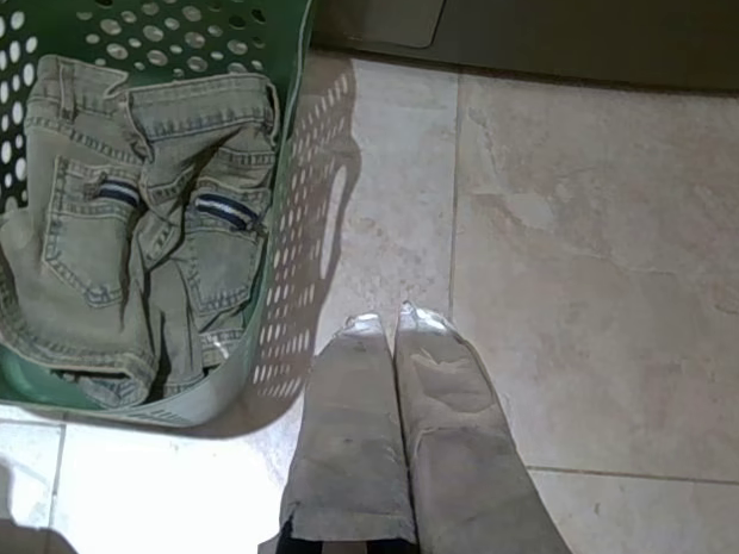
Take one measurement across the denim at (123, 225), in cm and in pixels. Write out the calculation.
Real size ≈ 19.8 cm
Edge pixels: (28, 199), (259, 262)
Size in pixels = sqrt((259 - 28)^2 + (262 - 199)^2) = 239 px
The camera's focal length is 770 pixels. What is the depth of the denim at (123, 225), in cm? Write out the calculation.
Depth = focal length * real size / size in pixels = 770 * 19.8 / 239 = 63.8 cm
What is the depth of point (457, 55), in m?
0.752
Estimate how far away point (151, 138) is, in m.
0.629
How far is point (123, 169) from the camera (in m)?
0.657
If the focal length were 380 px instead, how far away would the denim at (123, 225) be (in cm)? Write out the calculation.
Depth = focal length * real size / size in pixels = 380 * 19.8 / 239 = 31.5 cm
